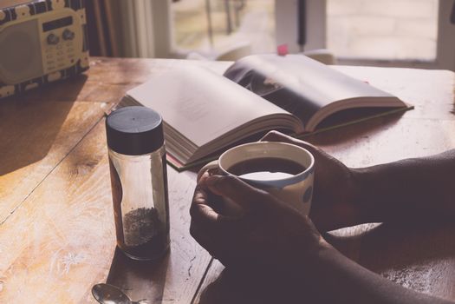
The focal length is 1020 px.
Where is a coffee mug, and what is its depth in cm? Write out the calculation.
Location: (271, 170)
Edges: (221, 155), (312, 182)
Apparent size = sqrt((312 - 221)^2 + (182 - 155)^2) = 95 px
True size ≈ 9.6 cm
Distance from the camera = focal length * true size / apparent size = 1020 * 9.6 / 95 = 103.1 cm
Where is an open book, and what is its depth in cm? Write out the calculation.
Location: (256, 102)
Edges: (123, 102), (409, 107)
Apparent size = sqrt((409 - 123)^2 + (107 - 102)^2) = 286 px
True size ≈ 38.5 cm
Distance from the camera = focal length * true size / apparent size = 1020 * 38.5 / 286 = 137.3 cm
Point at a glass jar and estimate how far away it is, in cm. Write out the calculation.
Location: (139, 181)
Edges: (132, 107), (146, 258)
Apparent size = sqrt((146 - 132)^2 + (258 - 107)^2) = 152 px
True size ≈ 15.5 cm
Distance from the camera = focal length * true size / apparent size = 1020 * 15.5 / 152 = 104.0 cm
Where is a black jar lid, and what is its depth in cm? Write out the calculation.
Location: (134, 130)
Edges: (106, 129), (162, 131)
Apparent size = sqrt((162 - 106)^2 + (131 - 129)^2) = 56 px
True size ≈ 5.5 cm
Distance from the camera = focal length * true size / apparent size = 1020 * 5.5 / 56 = 100.2 cm
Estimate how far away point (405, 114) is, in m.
1.406
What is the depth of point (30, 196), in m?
1.181
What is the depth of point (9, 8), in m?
1.451
